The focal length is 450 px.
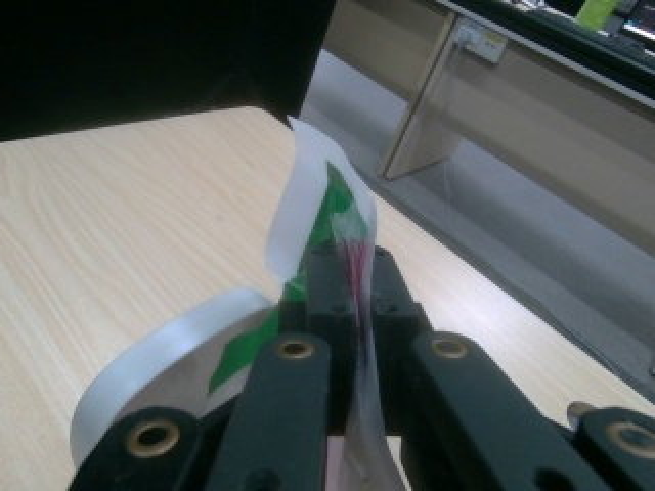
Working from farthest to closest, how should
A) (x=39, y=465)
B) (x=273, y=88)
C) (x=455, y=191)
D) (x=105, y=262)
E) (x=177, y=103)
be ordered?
(x=455, y=191) > (x=273, y=88) > (x=177, y=103) > (x=105, y=262) > (x=39, y=465)

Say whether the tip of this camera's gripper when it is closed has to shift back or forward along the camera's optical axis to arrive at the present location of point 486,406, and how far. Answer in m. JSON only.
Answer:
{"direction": "back", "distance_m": 0.055}

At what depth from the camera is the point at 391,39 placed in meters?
1.73

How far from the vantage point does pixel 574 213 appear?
234.1 centimetres

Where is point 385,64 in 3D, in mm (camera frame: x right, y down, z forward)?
(231, -725, 1792)

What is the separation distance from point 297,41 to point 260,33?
0.16 m

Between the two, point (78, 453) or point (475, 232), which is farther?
point (475, 232)

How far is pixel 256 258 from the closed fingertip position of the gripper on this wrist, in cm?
30.6

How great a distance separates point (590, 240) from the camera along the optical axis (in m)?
2.18

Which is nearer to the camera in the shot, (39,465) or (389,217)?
(39,465)

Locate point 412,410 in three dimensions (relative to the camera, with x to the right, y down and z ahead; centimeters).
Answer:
(1.4, 2.7, 7.3)

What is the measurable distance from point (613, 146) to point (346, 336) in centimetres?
166.2

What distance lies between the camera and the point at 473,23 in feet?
4.96

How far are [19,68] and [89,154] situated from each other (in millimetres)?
537

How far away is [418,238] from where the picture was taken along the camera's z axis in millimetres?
520

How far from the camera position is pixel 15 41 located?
765 mm

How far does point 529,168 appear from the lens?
162.9 cm

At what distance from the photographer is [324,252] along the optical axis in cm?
11.2

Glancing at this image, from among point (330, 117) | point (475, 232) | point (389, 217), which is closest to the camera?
point (389, 217)

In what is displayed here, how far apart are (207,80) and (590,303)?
5.299ft

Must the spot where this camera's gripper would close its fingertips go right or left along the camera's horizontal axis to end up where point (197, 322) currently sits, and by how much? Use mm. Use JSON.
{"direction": "left", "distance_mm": 38}

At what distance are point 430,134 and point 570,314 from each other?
3.002 feet

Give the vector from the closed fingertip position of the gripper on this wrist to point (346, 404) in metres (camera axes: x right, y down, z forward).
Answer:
(0.001, 0.022, -0.032)

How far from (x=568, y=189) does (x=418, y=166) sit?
0.70m

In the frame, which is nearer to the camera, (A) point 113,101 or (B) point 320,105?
(A) point 113,101

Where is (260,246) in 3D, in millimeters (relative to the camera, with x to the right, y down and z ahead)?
(-64, 1, 425)

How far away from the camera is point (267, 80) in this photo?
1.32 metres
